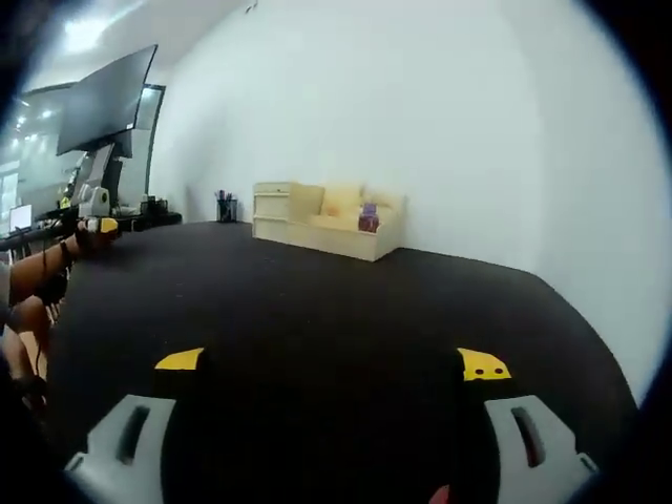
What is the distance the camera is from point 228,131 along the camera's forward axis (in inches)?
35.78

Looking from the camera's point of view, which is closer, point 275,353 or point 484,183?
point 275,353

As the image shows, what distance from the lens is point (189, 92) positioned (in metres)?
1.166

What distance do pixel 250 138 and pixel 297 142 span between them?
0.285 metres

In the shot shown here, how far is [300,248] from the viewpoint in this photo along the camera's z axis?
481 mm

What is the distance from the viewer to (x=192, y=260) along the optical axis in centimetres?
32.4

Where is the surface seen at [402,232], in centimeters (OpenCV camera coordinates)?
(18.8, -5.2, 58.3)

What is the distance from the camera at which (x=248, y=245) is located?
1.571ft

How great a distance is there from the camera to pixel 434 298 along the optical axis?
0.250 metres

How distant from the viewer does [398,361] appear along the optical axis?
0.450ft

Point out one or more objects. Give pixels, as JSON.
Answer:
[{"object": "organiser", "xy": [322, 226]}]

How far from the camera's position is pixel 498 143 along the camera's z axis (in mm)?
400

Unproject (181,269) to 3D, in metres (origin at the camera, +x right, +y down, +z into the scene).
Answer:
(-0.228, 0.026, 0.278)

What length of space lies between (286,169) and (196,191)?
76.2 centimetres

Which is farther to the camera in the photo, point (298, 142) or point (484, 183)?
point (298, 142)

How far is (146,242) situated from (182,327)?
0.457 meters

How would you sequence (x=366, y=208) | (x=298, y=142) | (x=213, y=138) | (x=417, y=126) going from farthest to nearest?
1. (x=213, y=138)
2. (x=298, y=142)
3. (x=417, y=126)
4. (x=366, y=208)

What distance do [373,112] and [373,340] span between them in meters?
0.626
